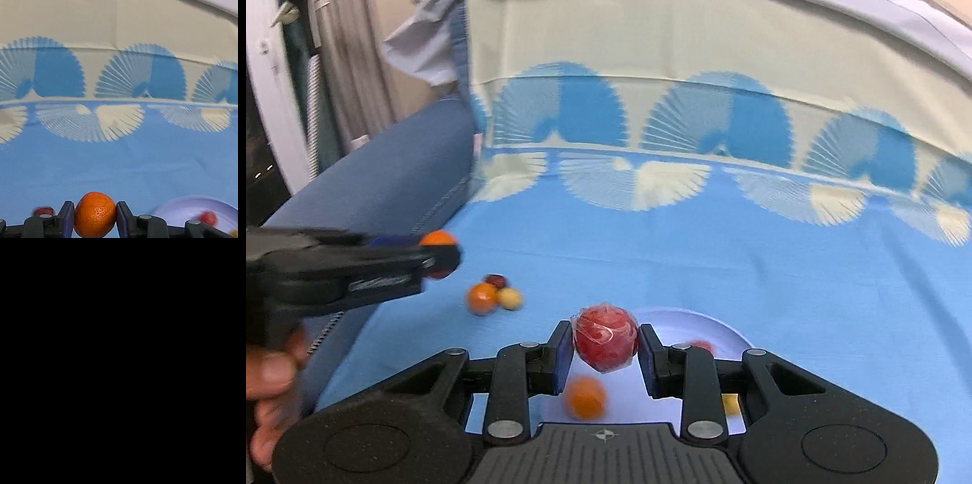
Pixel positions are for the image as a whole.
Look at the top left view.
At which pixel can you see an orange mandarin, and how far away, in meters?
(94,214), 0.138 meters

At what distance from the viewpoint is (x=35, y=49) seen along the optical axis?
1.674ft

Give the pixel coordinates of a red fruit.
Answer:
(207, 217)

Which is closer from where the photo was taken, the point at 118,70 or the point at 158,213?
the point at 158,213

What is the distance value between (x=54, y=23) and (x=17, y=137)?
0.963ft

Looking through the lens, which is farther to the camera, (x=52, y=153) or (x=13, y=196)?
(x=52, y=153)

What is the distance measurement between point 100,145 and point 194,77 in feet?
1.252

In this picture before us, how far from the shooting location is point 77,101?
587 millimetres

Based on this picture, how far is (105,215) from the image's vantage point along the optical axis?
13.9cm

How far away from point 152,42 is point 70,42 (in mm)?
222

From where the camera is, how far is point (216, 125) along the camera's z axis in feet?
1.993

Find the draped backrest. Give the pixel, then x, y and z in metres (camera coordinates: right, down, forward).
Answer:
(133, 56), at (0.041, -0.171, 0.592)

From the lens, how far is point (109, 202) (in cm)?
14.9

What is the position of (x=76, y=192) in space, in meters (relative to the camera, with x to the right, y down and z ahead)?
(-0.072, 0.125, 0.364)

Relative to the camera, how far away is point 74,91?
1.893 feet

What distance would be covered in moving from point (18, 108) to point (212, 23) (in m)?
0.625

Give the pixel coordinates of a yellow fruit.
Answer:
(237, 234)

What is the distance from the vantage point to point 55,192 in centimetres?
35.8

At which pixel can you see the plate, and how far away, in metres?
[181, 207], 0.335 metres

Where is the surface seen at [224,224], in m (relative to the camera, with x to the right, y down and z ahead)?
(0.182, 0.167, 0.315)

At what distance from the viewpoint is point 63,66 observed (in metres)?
0.547

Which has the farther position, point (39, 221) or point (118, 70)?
point (118, 70)
